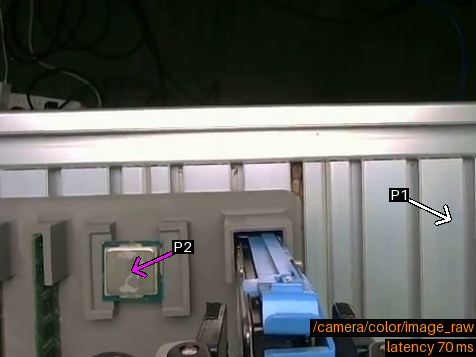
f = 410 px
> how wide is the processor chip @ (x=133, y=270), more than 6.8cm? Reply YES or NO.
NO
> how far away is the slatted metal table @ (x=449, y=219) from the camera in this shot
28.3cm
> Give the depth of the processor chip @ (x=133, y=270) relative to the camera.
25.2cm
